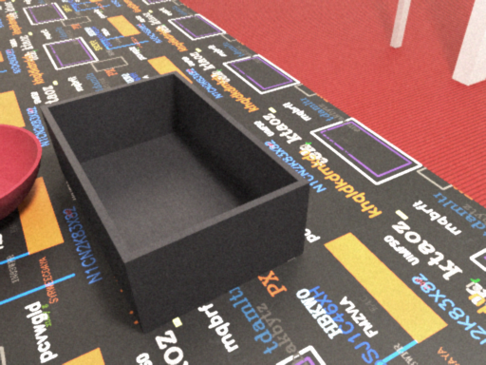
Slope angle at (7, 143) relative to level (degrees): 62
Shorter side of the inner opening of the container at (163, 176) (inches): 4.6
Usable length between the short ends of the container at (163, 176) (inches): 7.7
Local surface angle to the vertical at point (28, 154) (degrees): 30
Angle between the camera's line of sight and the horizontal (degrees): 39
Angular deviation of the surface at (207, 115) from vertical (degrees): 0
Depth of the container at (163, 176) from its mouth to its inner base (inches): 2.5
